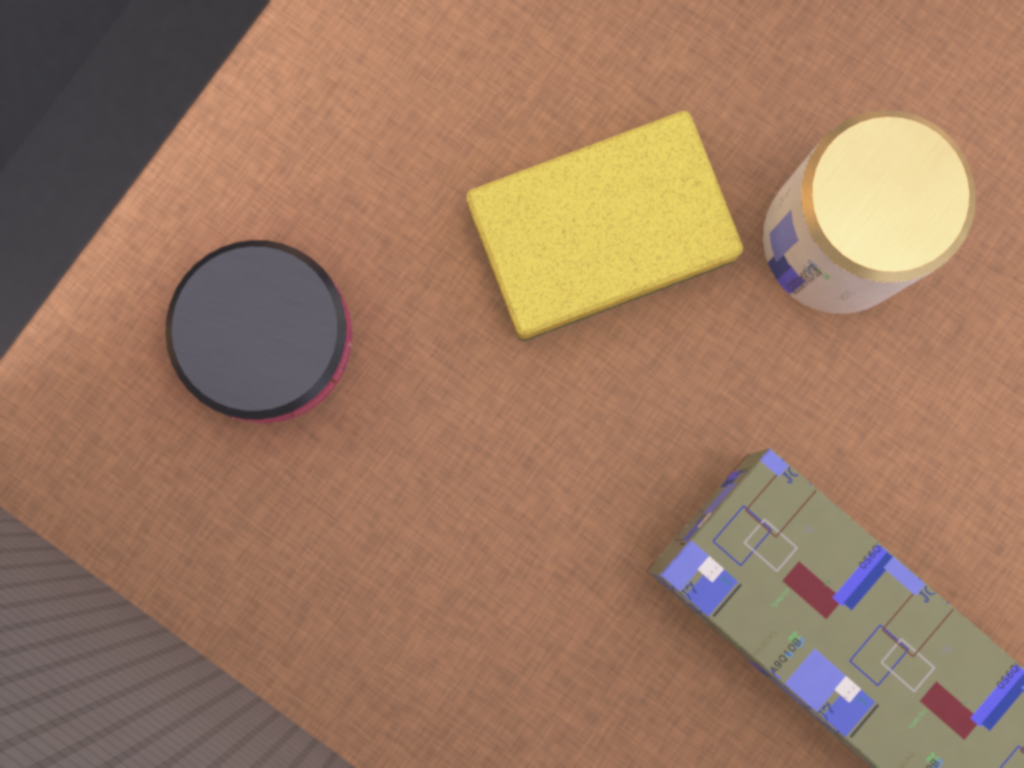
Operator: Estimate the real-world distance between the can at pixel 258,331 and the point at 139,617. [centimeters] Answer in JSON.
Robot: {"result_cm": 14.5}
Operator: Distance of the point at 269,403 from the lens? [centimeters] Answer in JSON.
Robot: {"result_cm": 73.5}
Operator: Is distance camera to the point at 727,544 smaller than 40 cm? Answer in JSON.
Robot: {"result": false}
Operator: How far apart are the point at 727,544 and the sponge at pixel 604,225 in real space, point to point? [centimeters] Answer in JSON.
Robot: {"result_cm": 16.4}
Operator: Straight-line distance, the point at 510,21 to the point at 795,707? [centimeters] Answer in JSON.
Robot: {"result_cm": 36.2}
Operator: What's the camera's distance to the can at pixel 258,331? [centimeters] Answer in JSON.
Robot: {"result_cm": 73.8}
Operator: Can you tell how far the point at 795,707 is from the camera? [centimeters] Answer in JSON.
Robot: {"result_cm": 75.8}
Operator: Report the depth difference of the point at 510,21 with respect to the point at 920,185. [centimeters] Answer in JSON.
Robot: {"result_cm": 11.9}
